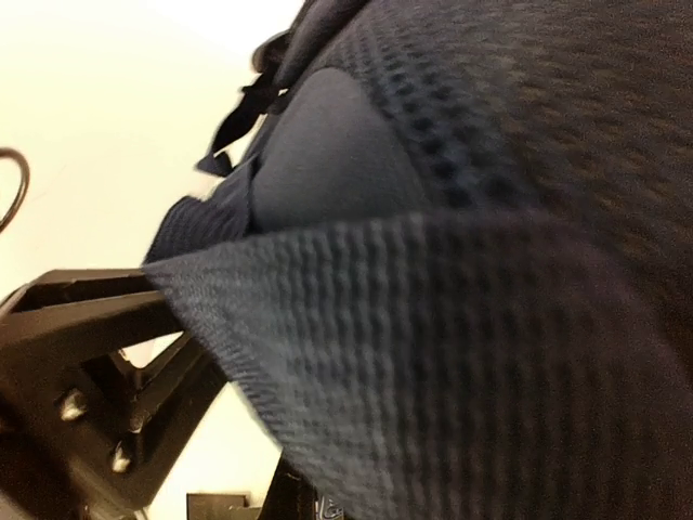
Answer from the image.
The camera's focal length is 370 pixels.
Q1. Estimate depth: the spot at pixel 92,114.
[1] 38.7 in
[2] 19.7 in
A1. 2

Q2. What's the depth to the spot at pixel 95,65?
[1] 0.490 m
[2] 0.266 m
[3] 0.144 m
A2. 1

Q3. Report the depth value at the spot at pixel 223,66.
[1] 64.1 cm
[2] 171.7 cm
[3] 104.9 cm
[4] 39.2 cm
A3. 1

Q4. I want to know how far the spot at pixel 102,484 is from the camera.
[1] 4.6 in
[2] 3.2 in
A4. 2

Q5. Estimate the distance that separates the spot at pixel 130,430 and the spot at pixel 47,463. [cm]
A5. 3.0 cm

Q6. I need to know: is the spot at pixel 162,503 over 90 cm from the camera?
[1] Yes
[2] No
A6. 2

